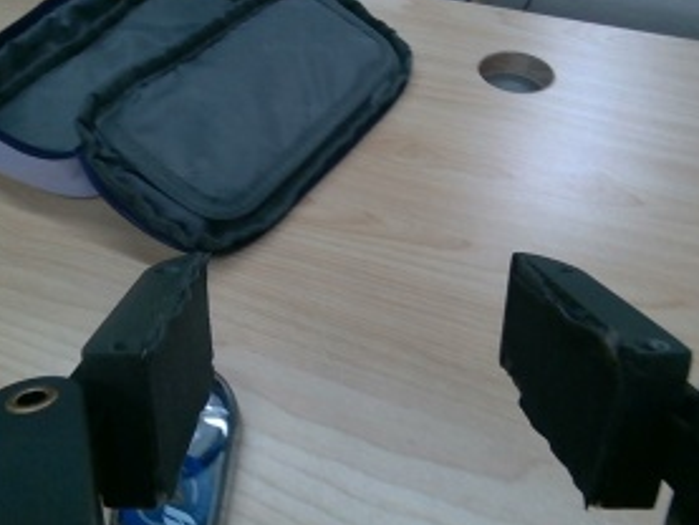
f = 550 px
The 3D distance between the open pencil case near (185,97) and the surface at (71,26) comes to 5 in.
The 3D distance between the table near (561,200) and the surface at (513,503) comes to 6 in.
The 3D distance between the surface at (354,465) and the surface at (634,299) comes to 6 in.
The 3D distance between the surface at (135,97) and the surface at (632,263) comes to 10 in.
Comparing how far the open pencil case near (185,97) and the surface at (71,26) are from the camera, the farther is the surface at (71,26).
The range from the camera to the table near (561,200) is 12 in.
Weighing the surface at (632,263) against the surface at (513,503) for camera distance, the nearer is the surface at (513,503).
Of the surface at (473,442) and the surface at (135,97), nearest the camera position is the surface at (473,442).
